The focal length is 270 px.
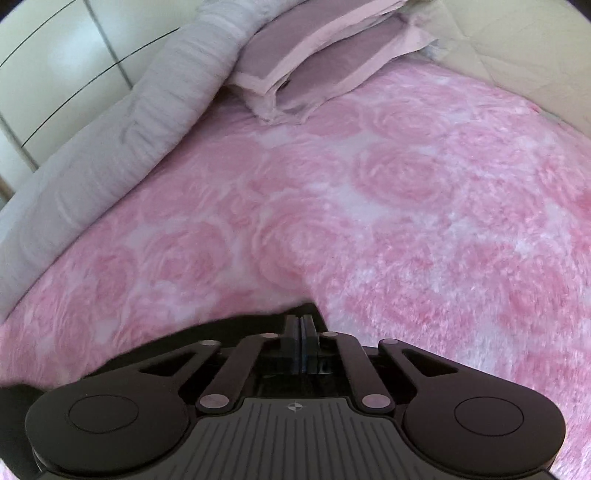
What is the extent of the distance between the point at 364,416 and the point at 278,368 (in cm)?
4.7

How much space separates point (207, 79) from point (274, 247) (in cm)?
33.6

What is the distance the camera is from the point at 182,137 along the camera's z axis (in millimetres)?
443

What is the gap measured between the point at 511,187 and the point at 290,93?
0.365 metres

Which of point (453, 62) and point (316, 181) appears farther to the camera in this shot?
point (453, 62)

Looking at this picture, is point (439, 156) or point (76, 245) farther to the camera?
point (76, 245)

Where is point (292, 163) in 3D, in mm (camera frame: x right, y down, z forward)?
(-5, -126, 354)

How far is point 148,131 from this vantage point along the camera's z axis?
0.394 meters

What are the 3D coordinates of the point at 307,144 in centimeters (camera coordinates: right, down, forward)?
(1.7, -16.1, 37.0)

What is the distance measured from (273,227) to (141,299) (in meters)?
0.181

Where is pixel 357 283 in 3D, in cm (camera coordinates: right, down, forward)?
(5.4, 2.3, 23.8)

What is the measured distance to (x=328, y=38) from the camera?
34.6 cm

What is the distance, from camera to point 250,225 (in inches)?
12.18

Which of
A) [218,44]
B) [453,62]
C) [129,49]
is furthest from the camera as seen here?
[129,49]

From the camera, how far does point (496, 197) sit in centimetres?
24.2

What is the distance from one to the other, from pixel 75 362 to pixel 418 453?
409mm

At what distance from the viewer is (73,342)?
0.926 ft

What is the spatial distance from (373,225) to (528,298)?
0.171 meters

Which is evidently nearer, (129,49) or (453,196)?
(453,196)

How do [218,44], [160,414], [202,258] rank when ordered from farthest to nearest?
1. [218,44]
2. [202,258]
3. [160,414]

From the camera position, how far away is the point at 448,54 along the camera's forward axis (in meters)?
0.423

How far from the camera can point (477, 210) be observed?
242 millimetres

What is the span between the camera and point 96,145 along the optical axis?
0.389 meters
